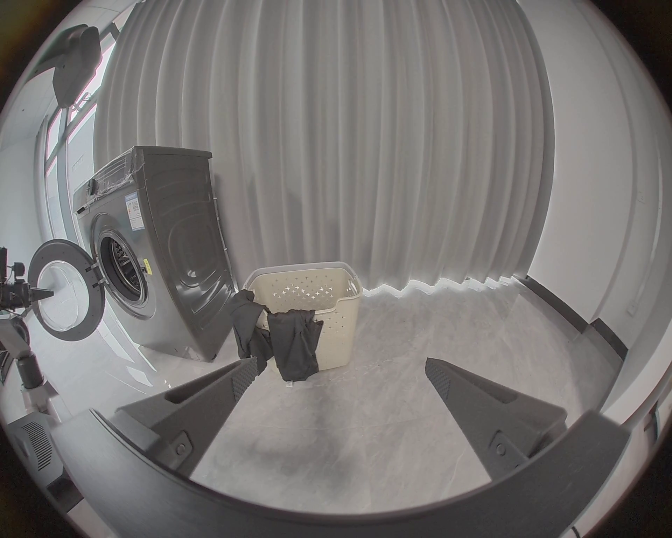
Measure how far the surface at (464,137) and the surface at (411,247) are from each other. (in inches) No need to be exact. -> 27
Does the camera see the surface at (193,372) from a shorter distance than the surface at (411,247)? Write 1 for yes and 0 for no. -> 1
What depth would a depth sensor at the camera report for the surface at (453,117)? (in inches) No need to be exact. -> 27
